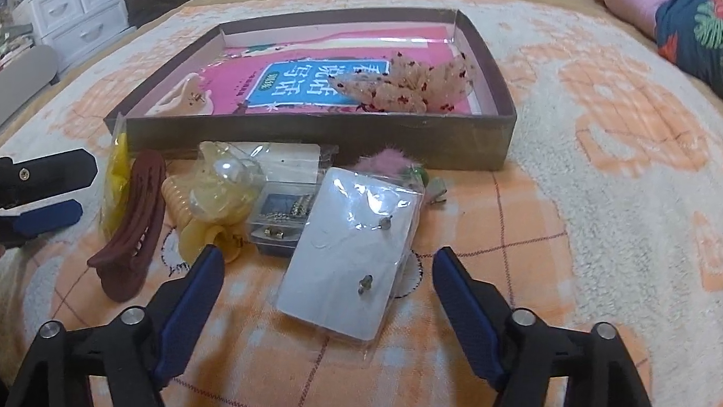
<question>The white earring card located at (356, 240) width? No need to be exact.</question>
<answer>41 millimetres</answer>
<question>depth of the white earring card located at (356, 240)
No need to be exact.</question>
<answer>121 millimetres</answer>
